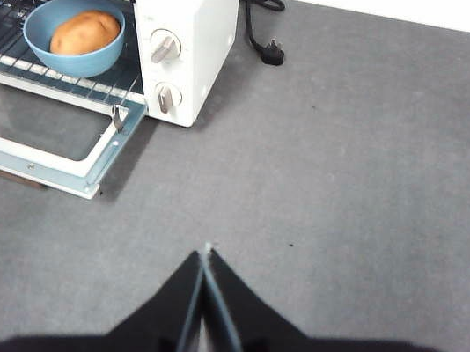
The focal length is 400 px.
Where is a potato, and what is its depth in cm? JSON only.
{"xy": [84, 32], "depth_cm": 47.2}
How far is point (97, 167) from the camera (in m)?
0.48
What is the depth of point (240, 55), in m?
0.68
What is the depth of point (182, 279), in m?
0.10
